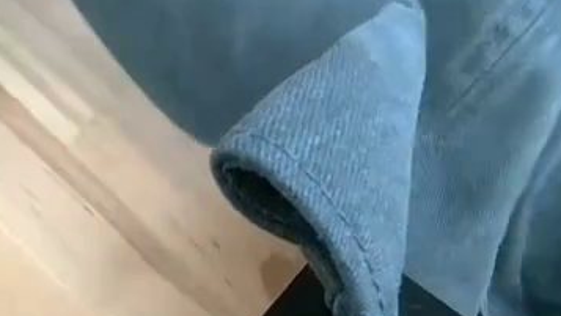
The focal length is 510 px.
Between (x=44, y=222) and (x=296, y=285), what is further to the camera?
(x=44, y=222)

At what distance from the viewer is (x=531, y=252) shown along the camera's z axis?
0.605 feet

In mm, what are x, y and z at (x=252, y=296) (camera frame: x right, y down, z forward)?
(-12, 59, 213)

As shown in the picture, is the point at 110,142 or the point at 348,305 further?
the point at 110,142

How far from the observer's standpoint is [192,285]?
21.4cm

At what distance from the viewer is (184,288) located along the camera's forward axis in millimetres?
214

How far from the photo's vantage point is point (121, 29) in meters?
0.21

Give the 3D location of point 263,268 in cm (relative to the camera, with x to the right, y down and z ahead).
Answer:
(-0.7, 4.7, 21.4)

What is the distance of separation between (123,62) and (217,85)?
0.05 meters

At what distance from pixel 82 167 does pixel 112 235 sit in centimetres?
3.1

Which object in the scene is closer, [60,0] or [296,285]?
[296,285]

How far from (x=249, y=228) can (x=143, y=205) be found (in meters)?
0.04

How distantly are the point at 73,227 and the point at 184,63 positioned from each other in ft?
0.27

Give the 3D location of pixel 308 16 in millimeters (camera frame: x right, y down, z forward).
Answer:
(10, -50, 184)

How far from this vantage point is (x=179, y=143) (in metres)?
0.22

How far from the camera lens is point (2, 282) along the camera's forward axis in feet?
0.70

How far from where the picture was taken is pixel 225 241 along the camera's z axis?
8.45 inches

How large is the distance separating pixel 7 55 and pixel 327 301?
197mm

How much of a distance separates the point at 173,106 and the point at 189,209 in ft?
0.14

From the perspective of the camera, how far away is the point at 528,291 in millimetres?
181

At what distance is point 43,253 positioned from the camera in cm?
21.5
